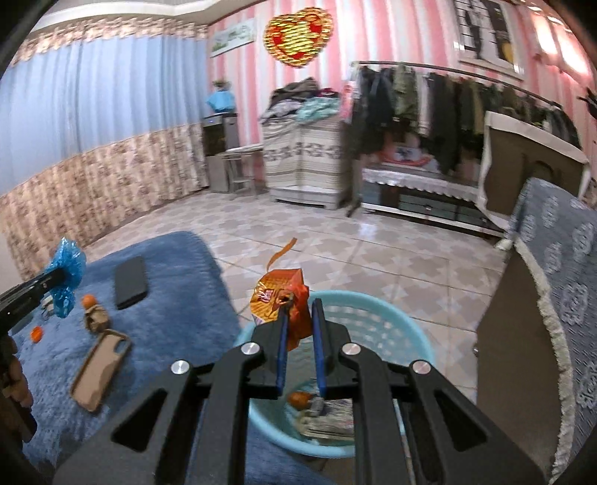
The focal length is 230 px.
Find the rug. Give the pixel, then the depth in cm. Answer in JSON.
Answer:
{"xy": [179, 299], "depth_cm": 34.8}

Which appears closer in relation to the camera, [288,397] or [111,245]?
[288,397]

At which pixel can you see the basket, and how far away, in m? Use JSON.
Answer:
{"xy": [373, 325], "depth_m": 0.339}

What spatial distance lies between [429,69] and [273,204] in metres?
1.987

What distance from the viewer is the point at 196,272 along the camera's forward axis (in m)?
0.432

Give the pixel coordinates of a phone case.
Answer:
(99, 368)

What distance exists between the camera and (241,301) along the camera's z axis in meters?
1.063

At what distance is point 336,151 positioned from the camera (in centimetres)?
179.6

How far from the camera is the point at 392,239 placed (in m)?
1.544

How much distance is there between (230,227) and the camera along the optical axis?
72.56 inches

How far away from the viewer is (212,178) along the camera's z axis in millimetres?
2819

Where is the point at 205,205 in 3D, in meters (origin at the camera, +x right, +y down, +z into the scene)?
(-1.059, -0.452, 2.430)

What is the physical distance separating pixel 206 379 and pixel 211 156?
3.063m

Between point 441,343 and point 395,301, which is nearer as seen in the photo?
point 441,343

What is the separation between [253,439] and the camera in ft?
0.542

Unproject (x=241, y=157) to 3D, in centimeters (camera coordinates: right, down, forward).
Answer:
(-69.5, -103.7, 255.2)

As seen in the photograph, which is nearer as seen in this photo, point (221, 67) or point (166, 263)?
point (166, 263)

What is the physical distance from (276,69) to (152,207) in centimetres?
221.8

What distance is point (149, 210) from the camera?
2367 mm

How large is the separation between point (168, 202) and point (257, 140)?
4.536 ft

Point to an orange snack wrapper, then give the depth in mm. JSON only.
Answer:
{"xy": [284, 302], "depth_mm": 116}
